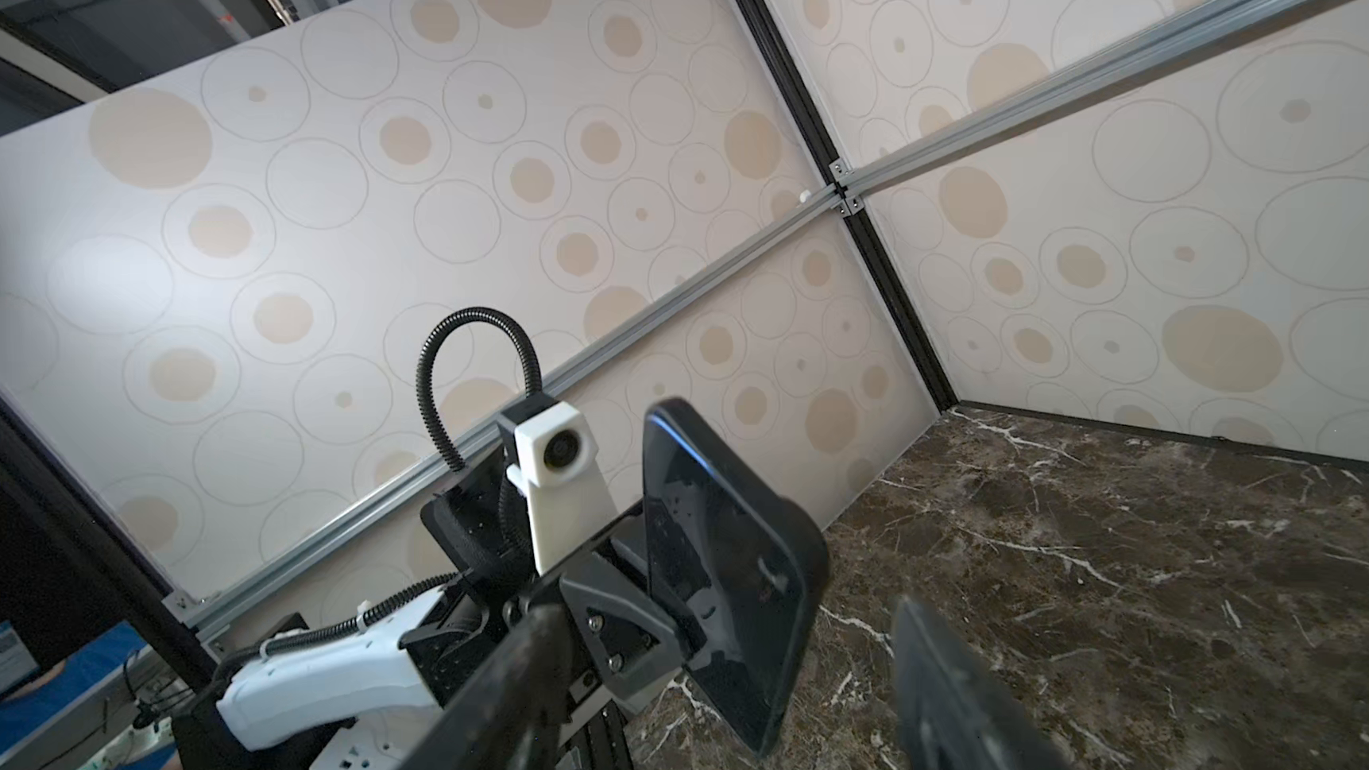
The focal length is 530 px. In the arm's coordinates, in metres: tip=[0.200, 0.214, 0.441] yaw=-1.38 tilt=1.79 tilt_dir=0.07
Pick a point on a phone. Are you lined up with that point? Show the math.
Phone: at (734, 542)
Spot straight below the gripper: below the picture
Offset right in the picture ≈ -0.010 m
Offset up in the picture ≈ 0.064 m
Picture right, in the arm's axes = (cos(yaw), sin(yaw)) = (cos(-1.38), sin(-1.38)) = (0.190, -0.982)
Picture up, in the arm's axes = (-sin(yaw), cos(yaw)) = (0.982, 0.190)
Move = offset right · picture right + offset up · picture up = -0.010 · (0.190, -0.982) + 0.064 · (0.982, 0.190) = (0.061, 0.022) m
Goal = tip + move = (0.200, 0.214) + (0.061, 0.022) = (0.261, 0.236) m
Length of the move = √(0.061² + 0.022²) = 0.065 m
Lined up (within 0.02 m)? 0.065 ≥ 0.02, so no
